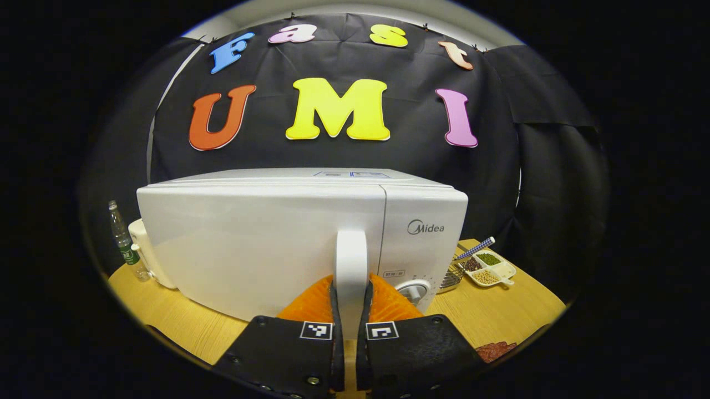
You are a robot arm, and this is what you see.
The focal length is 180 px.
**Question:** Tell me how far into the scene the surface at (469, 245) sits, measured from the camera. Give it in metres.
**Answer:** 0.480 m

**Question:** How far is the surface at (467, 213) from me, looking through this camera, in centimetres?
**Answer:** 57.3 cm

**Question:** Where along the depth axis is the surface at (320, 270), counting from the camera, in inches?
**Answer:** 4.8 in

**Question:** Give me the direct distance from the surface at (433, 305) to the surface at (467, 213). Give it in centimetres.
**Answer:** 47.1 cm

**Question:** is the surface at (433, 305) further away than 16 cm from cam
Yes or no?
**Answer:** yes

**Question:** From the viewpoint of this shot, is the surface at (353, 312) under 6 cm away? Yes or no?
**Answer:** no

